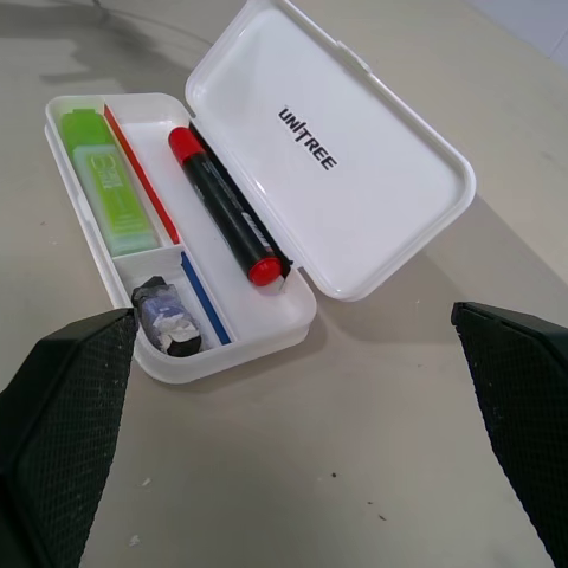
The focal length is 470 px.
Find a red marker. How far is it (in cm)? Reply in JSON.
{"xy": [251, 249], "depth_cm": 23.4}
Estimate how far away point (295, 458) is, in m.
0.189
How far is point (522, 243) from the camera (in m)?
0.325
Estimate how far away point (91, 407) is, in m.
0.076
